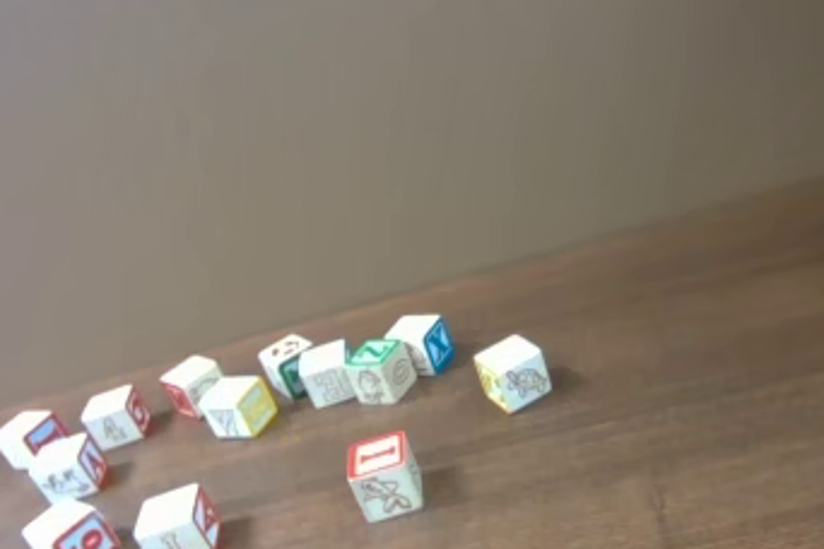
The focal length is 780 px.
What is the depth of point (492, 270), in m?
0.63
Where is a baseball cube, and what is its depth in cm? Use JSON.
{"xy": [177, 530], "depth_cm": 39.3}
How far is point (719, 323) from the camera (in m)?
0.48
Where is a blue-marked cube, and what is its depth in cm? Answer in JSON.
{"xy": [418, 331], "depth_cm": 50.7}
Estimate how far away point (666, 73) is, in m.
0.57
